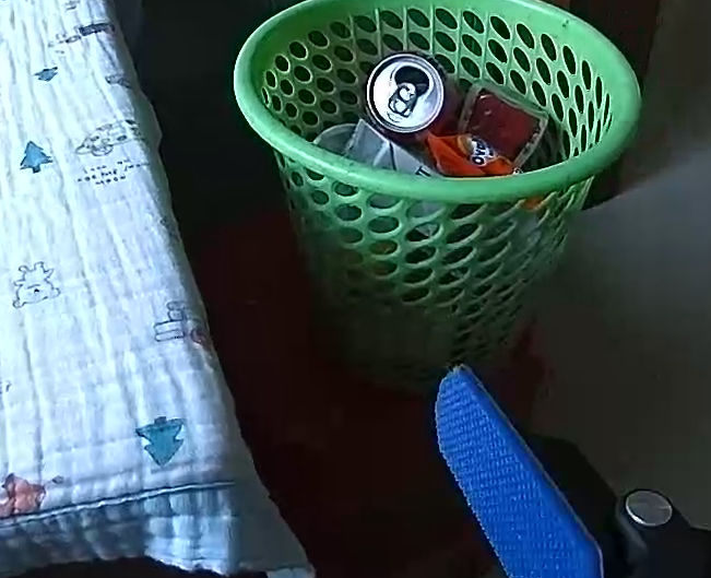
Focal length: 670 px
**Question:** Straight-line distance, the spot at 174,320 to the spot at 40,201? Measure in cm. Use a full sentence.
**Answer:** The spot at 174,320 and the spot at 40,201 are 10.7 cm apart.

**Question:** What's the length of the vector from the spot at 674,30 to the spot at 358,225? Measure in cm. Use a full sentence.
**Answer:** Measured in 3D, the distance from the spot at 674,30 to the spot at 358,225 is 230.7 cm.

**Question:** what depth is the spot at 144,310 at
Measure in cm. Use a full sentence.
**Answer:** The image puts the spot at 144,310 at a depth of 25.1 cm.

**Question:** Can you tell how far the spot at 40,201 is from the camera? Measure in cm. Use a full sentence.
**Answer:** The distance from the camera to the spot at 40,201 is 29.4 cm.

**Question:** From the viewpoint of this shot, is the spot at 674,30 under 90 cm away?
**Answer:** No

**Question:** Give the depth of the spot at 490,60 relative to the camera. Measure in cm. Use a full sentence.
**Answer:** The distance between the lens and the spot at 490,60 is 53.2 cm.

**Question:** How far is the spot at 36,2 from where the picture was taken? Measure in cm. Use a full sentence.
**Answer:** The distance from the camera to the spot at 36,2 comes out to 47.2 cm.

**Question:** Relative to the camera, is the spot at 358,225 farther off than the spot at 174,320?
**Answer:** Yes

